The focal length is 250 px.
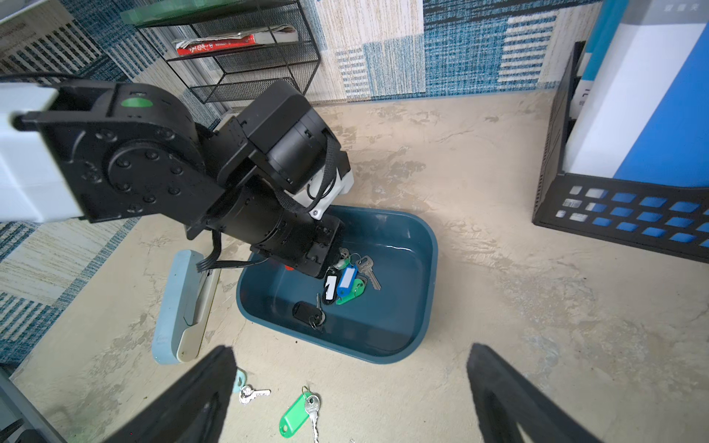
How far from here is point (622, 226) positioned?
277 millimetres

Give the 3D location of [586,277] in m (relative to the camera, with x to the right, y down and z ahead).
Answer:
(0.270, 0.062, 0.283)

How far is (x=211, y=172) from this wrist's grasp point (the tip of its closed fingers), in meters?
0.16

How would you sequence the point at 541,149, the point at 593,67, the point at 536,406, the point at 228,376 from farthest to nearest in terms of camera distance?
the point at 541,149 → the point at 593,67 → the point at 228,376 → the point at 536,406

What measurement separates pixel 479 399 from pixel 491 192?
34.9 cm

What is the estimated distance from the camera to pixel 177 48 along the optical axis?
51.3cm

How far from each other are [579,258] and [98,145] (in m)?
0.45

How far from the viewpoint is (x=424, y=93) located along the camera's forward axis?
57.4 cm

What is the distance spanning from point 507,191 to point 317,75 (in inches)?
20.11

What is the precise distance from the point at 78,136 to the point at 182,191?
0.06 metres

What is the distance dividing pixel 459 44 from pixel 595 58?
0.828ft

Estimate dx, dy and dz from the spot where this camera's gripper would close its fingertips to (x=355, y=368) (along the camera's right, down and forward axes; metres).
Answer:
(0.006, 0.115, 0.203)

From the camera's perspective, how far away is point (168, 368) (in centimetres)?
36.7

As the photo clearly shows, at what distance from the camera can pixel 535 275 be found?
11.74 inches

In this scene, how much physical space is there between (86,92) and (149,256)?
469 mm

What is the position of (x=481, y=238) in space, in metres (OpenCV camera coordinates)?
(0.181, 0.024, 0.341)

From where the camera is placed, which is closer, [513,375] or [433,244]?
[513,375]

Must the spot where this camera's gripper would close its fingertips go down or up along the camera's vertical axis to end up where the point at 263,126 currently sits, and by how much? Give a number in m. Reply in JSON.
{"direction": "up", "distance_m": 0.117}

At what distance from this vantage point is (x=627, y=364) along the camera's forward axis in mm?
236

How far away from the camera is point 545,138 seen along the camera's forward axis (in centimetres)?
40.3

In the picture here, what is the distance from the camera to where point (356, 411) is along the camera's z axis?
10.79 inches

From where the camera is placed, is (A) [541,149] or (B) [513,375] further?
(A) [541,149]

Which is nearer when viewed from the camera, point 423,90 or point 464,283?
point 464,283

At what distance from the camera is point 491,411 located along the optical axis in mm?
83

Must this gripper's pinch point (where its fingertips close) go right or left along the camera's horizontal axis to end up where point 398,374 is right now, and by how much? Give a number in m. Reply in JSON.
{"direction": "right", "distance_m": 0.054}

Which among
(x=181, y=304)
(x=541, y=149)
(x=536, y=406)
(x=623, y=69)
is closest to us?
(x=536, y=406)

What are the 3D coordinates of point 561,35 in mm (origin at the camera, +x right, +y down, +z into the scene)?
(359, -290, 420)
